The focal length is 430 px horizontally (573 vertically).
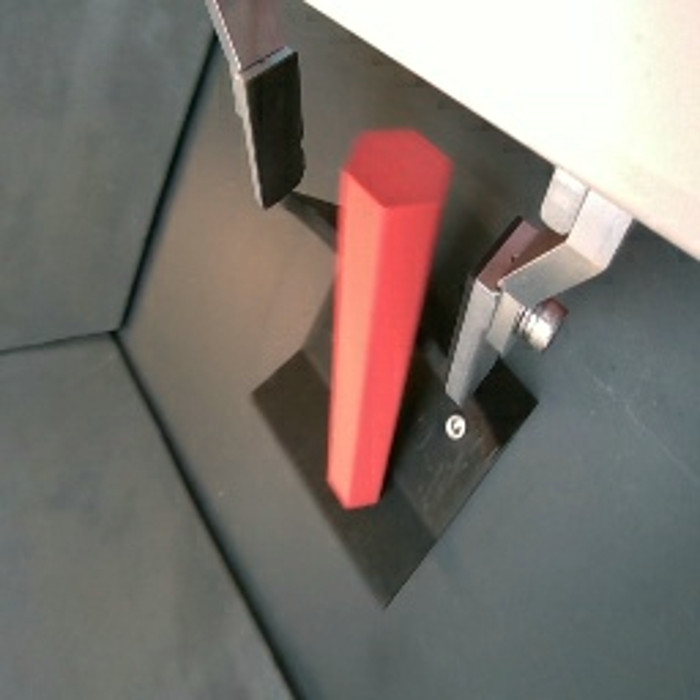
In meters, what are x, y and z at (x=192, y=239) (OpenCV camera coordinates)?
(-0.119, -0.066, 0.340)

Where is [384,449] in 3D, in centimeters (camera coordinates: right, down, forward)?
(2.0, 3.5, 20.0)

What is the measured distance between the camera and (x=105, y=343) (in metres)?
0.40

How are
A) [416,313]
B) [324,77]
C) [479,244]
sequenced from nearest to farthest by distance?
[416,313]
[479,244]
[324,77]

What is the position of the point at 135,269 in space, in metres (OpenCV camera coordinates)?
(-0.183, -0.053, 0.375)

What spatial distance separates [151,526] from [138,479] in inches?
1.32

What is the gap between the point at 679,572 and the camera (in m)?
0.18

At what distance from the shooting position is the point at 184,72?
0.31 metres

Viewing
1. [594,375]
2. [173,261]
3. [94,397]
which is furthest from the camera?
[94,397]

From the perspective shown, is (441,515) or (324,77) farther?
(324,77)

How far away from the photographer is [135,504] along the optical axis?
345mm

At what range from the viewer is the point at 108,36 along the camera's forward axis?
0.994ft

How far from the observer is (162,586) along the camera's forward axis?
1.055 feet

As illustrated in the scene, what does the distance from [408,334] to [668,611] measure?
0.487ft

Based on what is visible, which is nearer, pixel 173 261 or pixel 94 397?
pixel 173 261

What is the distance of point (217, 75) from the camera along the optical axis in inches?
12.32

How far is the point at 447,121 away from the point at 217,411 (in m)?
0.23

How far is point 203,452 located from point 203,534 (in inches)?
1.90

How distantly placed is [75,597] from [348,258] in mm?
319

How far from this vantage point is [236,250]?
313 millimetres

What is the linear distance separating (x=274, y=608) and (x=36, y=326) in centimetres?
29.5

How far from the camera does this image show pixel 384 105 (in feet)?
0.79

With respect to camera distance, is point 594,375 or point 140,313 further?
point 140,313
